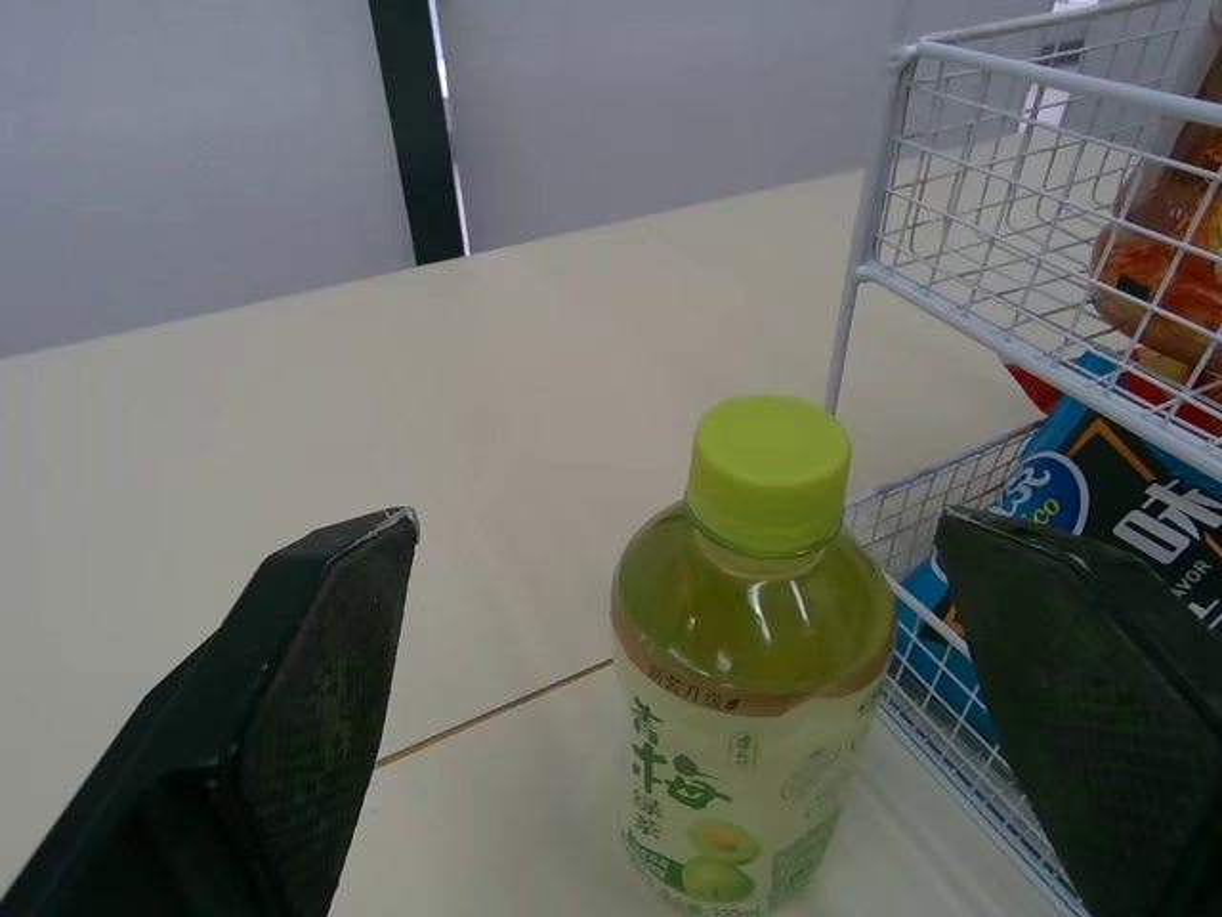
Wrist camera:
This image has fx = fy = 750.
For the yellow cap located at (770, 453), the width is 1.1 in.
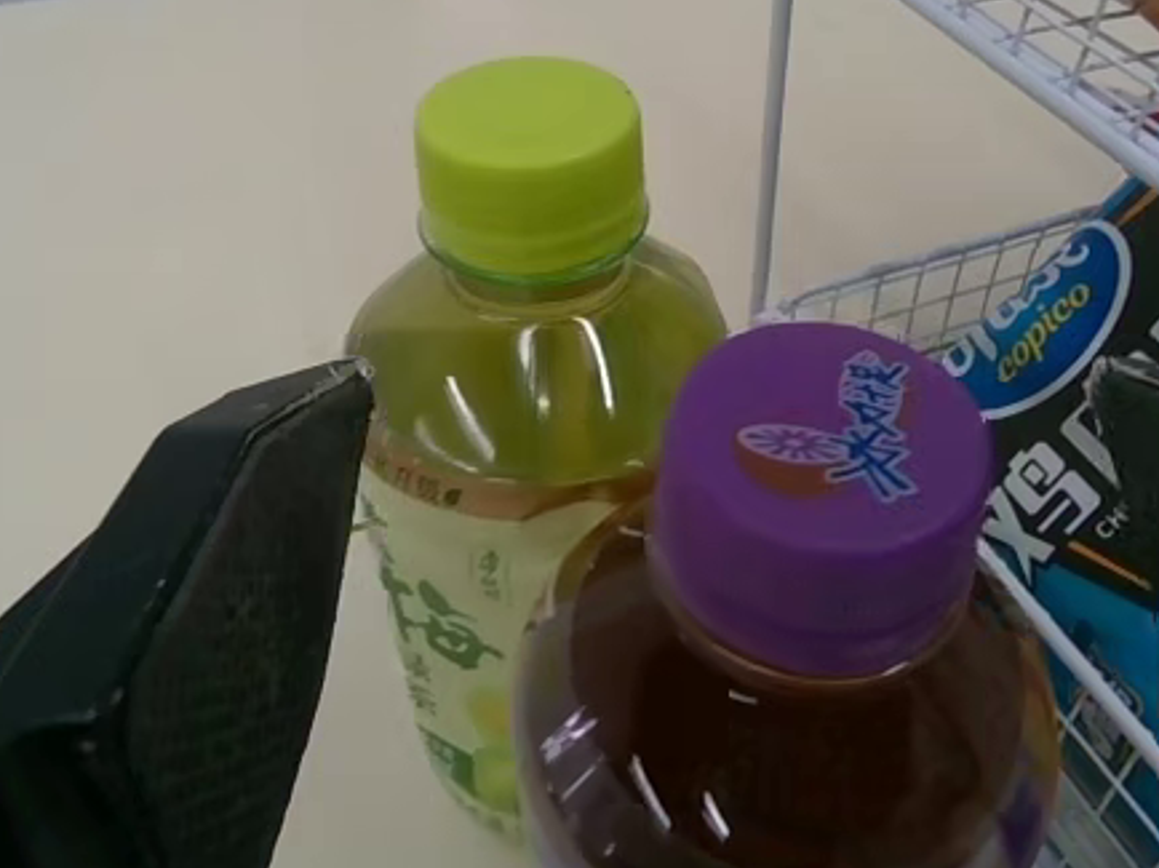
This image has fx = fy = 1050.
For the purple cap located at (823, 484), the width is 1.0 in.
